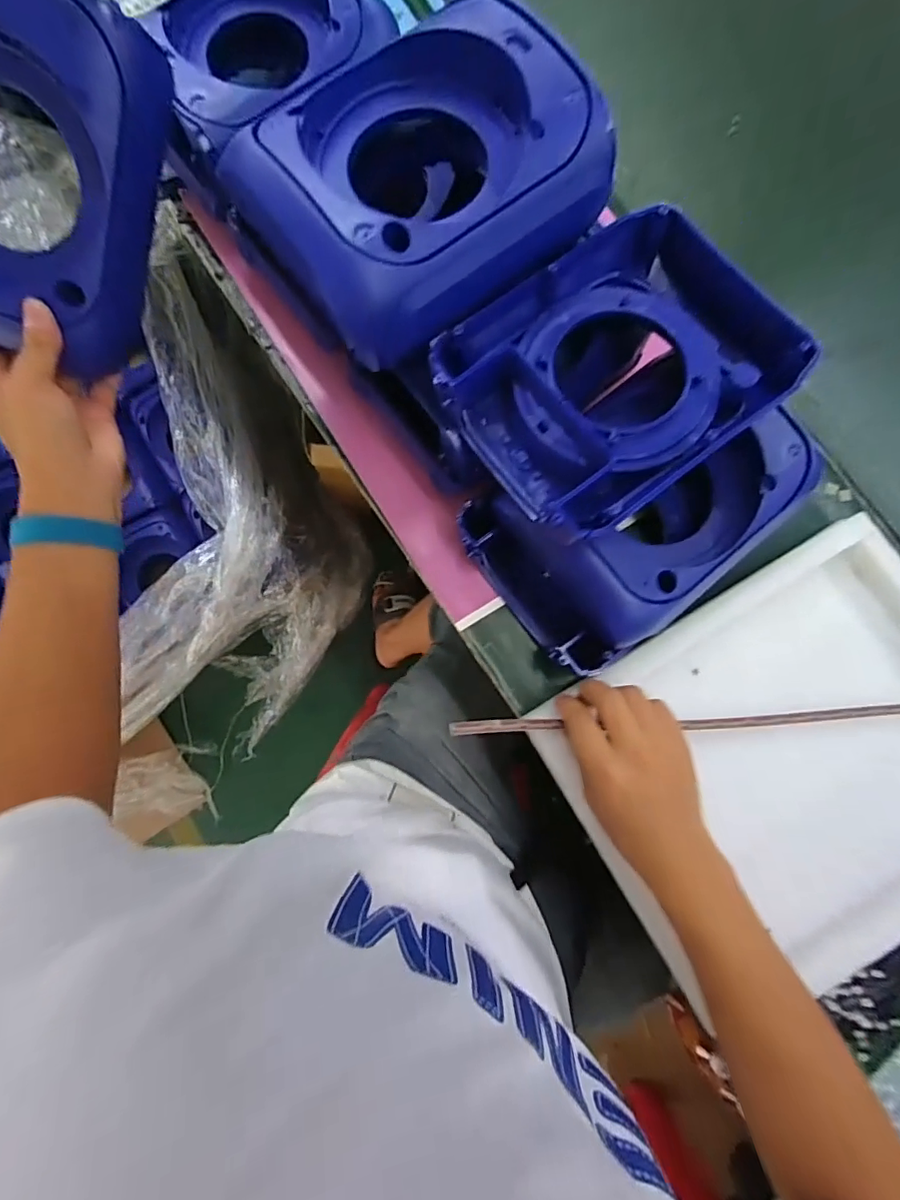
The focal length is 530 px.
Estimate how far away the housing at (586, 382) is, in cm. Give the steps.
Edge pixels: (487, 476), (749, 279)
Physical size ≈ 24.3 cm
Size in pixels = √((749 - 487)² + (476 - 279)²) = 328 px
Distance = focal length × physical size / size in pixels = 530 × 24.3 / 328 = 39.3 cm
